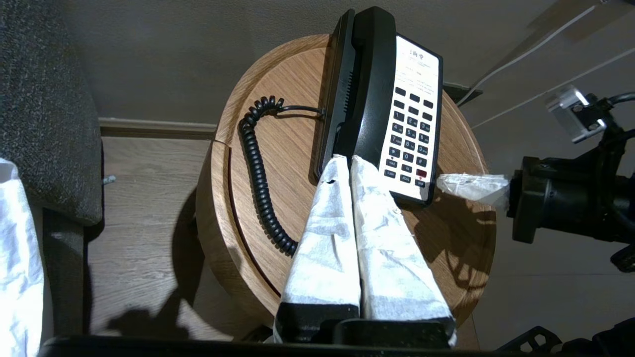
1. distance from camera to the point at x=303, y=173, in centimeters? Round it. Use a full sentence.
The point at x=303, y=173 appears at a camera distance of 36 cm.
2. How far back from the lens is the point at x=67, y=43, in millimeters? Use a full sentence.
In this image, the depth of the point at x=67, y=43 is roughly 418 mm.
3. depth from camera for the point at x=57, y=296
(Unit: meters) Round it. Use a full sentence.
From the lens, the point at x=57, y=296 is about 0.46 m away.
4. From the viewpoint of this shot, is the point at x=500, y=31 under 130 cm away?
Yes
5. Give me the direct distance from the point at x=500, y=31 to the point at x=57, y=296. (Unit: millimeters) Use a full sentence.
The estimated distance from the point at x=57, y=296 to the point at x=500, y=31 is 884 mm.
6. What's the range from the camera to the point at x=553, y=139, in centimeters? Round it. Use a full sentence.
The point at x=553, y=139 is at a depth of 92 cm.
